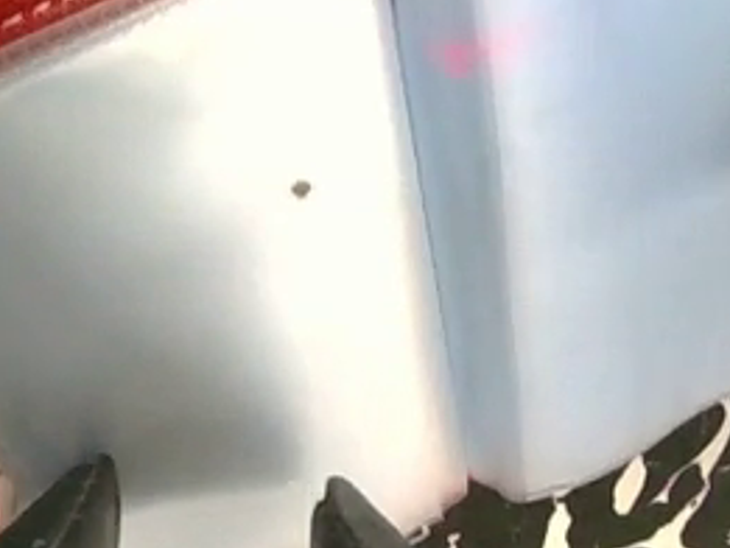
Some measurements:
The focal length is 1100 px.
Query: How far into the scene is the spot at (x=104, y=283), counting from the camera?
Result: 0.124 m
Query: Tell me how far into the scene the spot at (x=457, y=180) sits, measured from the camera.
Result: 0.137 m
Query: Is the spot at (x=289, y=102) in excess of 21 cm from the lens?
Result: no
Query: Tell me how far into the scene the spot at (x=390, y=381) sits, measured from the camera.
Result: 0.153 m
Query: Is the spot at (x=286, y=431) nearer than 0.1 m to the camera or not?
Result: no
